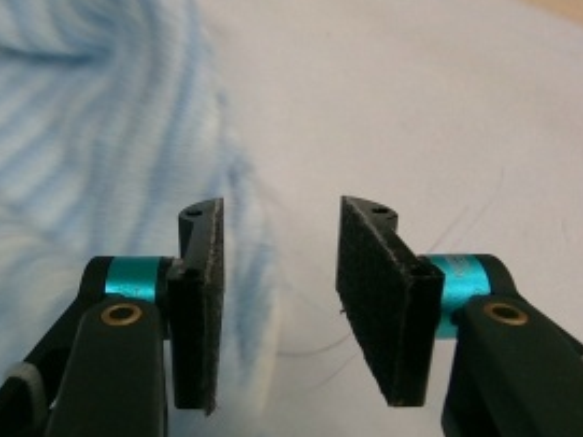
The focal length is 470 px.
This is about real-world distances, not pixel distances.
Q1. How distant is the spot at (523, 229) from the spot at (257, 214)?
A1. 96 mm.

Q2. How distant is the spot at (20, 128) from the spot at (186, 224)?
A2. 143 mm.

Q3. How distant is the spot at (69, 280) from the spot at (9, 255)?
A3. 26 mm.

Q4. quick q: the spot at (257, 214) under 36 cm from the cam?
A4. Yep.

